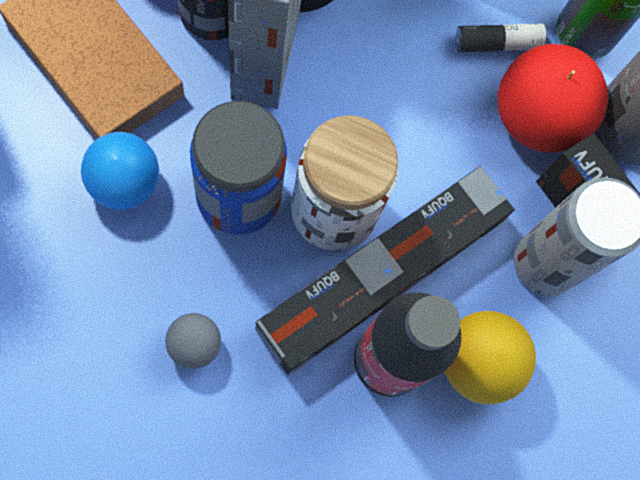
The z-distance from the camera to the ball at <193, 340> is 65.8 cm.
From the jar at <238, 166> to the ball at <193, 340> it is 13.0 cm.
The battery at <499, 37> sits 75.9 cm from the camera.
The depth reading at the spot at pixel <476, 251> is 73.3 cm.
